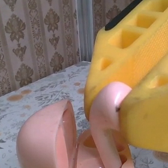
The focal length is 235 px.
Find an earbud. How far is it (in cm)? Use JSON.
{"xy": [107, 118], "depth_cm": 6.9}
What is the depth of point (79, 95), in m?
0.606
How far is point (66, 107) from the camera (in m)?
0.085
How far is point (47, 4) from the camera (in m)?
0.705
